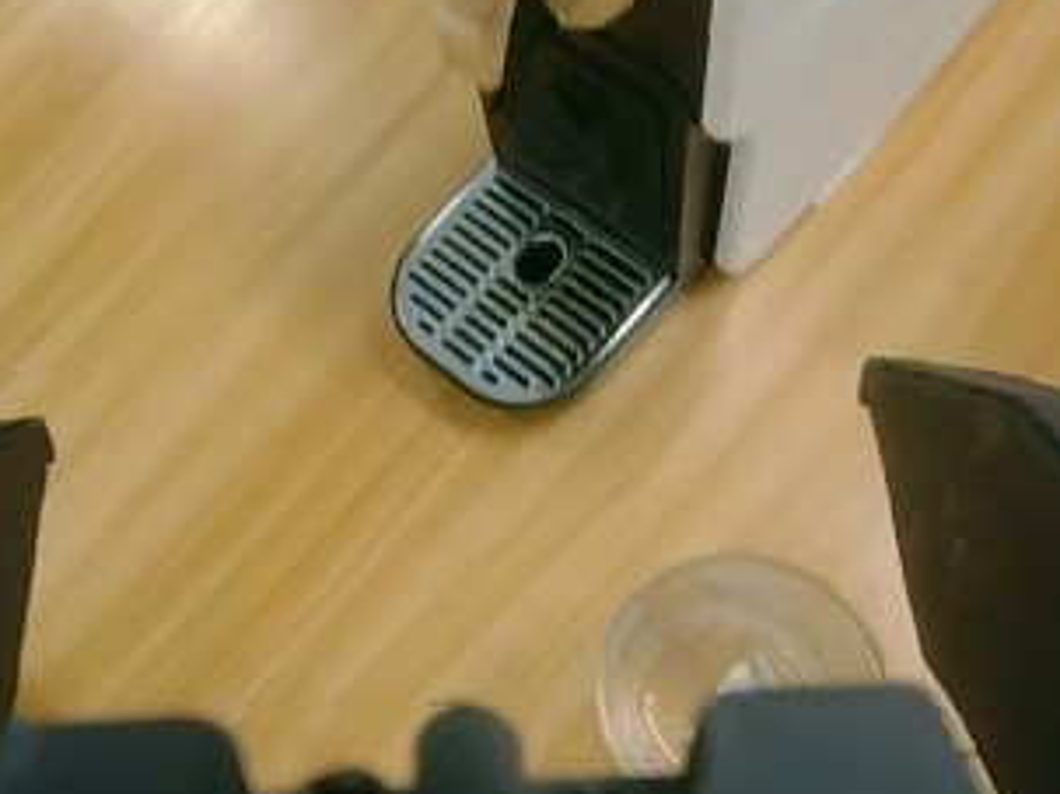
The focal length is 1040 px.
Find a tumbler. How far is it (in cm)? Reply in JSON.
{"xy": [736, 641], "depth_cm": 34.4}
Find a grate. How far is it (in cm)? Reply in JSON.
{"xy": [533, 281], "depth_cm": 36.2}
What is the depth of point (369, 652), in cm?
36.4
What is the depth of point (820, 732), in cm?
5.6
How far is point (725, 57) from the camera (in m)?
0.239
